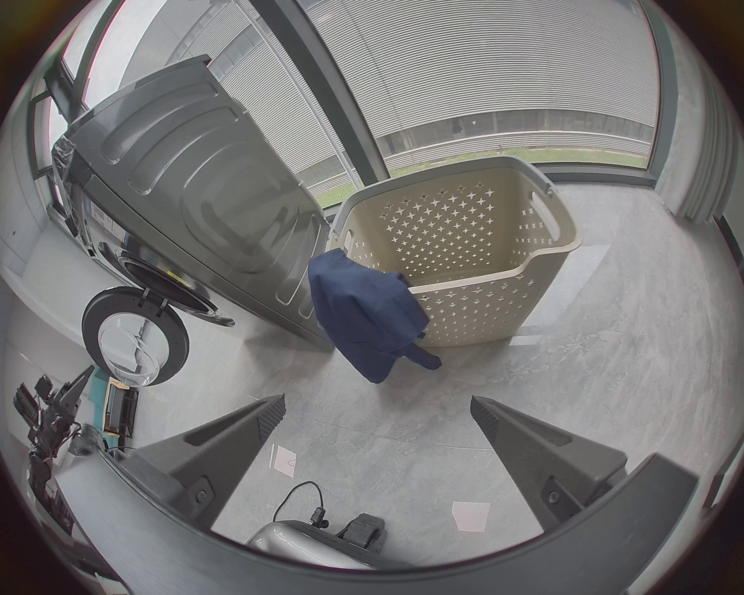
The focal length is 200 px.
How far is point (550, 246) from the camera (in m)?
0.256
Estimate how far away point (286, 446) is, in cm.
53.8
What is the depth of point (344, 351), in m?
0.349
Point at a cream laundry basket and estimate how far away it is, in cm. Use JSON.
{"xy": [479, 234], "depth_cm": 46.0}
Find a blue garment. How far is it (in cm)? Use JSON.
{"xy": [368, 310], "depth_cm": 25.7}
